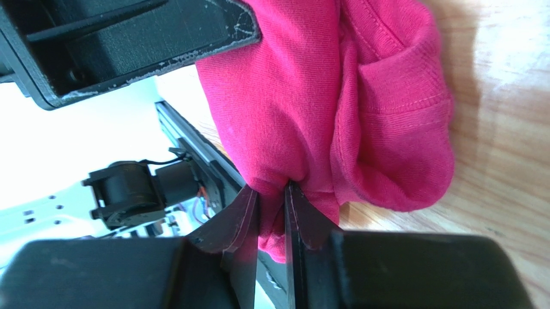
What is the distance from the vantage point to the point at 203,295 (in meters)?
0.047

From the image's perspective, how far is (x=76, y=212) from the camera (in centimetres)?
33.6

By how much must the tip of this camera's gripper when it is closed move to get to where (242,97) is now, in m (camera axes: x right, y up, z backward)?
(-0.012, 0.042, 0.028)

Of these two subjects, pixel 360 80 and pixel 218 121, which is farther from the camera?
pixel 218 121

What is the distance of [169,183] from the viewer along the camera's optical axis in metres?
0.407

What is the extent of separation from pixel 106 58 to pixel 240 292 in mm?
101

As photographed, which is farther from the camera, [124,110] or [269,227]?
[124,110]

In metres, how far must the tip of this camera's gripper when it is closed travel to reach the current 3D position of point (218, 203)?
0.259

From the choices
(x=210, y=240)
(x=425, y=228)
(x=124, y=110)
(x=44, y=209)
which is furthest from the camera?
(x=124, y=110)

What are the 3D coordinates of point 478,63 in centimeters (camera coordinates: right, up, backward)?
(6.3, 2.7, -8.3)

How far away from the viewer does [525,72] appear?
0.245 feet

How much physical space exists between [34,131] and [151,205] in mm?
443

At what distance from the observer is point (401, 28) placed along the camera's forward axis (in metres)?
0.092

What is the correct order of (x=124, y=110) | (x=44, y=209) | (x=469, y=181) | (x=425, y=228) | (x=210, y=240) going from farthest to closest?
(x=124, y=110)
(x=44, y=209)
(x=425, y=228)
(x=469, y=181)
(x=210, y=240)

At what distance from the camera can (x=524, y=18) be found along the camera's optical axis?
0.235ft

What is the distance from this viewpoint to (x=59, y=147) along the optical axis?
0.644 metres

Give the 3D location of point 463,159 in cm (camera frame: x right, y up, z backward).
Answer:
(6.7, -0.2, -9.6)

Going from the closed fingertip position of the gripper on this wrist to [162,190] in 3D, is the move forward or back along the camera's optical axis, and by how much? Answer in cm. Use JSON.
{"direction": "forward", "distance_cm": 25.3}

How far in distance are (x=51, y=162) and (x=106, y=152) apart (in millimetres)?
118

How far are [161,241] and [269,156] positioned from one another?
0.282 feet

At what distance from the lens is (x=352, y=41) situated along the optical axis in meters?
0.104

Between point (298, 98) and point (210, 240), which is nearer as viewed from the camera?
point (210, 240)

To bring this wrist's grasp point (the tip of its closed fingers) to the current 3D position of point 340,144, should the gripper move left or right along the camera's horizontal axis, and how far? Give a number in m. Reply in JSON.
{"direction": "right", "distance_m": 0.028}

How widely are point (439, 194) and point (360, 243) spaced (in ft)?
0.276

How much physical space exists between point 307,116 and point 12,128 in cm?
74.4

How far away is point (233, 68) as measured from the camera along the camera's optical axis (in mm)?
121

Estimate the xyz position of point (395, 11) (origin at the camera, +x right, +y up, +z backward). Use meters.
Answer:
(0.042, 0.048, -0.092)
